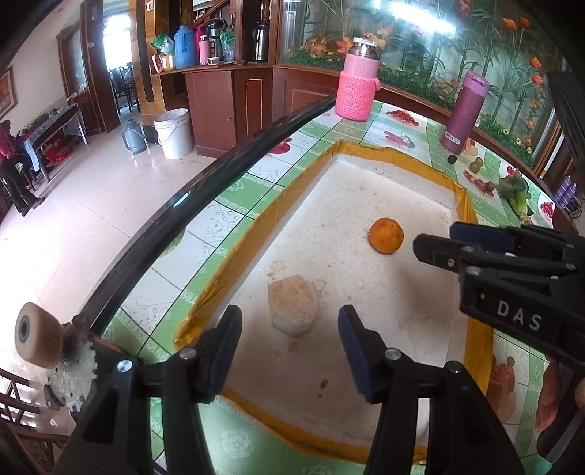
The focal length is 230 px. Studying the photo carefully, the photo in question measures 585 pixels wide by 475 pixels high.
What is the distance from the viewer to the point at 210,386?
6.3cm

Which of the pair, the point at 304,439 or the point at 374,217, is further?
the point at 374,217

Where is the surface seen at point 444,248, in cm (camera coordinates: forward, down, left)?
(10.6, -0.2, -8.9)

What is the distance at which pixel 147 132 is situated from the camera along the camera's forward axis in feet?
5.462

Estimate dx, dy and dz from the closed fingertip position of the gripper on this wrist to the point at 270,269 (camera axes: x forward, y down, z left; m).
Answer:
(0.048, -0.020, 0.015)

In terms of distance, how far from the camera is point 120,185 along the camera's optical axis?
138.2cm

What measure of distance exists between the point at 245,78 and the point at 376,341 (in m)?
1.463

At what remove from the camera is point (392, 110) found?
0.478 meters

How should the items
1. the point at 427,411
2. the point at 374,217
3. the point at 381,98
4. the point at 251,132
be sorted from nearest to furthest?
the point at 427,411 < the point at 374,217 < the point at 381,98 < the point at 251,132

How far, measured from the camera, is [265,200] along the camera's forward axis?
229 millimetres

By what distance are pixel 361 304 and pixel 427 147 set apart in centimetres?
40.9

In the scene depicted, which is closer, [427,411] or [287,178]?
[427,411]

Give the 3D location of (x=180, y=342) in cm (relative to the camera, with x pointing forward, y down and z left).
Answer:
(10.6, 5.0, 5.9)

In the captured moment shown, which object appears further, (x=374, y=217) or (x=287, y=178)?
(x=287, y=178)

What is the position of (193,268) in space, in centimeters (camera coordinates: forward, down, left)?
(17.6, 1.3, 8.0)

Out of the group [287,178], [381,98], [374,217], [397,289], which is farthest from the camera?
[381,98]

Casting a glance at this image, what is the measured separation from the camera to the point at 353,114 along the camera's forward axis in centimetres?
38.3

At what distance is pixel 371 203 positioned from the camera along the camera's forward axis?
0.236 m

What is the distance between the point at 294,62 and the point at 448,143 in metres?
1.112

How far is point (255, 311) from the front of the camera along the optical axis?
0.157m

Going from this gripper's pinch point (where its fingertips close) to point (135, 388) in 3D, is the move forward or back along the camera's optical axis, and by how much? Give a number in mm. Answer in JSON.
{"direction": "back", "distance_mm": 78}

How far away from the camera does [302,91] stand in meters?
1.085

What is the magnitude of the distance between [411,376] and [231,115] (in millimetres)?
1530

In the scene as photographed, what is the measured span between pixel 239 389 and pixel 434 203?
303 millimetres

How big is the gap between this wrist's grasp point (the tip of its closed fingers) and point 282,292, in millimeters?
12

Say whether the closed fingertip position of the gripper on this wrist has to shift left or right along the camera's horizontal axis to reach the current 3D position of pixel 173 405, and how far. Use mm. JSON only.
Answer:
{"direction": "left", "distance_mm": 34}

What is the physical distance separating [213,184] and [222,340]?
0.624 feet
